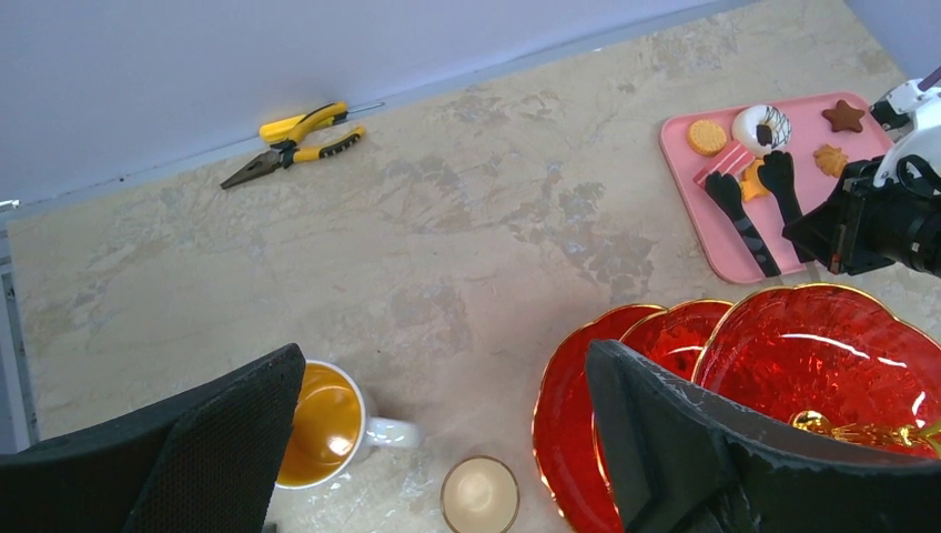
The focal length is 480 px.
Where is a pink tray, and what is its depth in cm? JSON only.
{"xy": [863, 144], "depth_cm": 61.1}
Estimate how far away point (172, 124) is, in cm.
49.2
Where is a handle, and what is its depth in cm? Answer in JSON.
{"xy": [393, 433], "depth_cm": 34.9}
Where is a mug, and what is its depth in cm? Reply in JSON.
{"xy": [337, 432], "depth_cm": 43.2}
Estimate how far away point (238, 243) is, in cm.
49.0
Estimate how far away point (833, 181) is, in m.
0.588
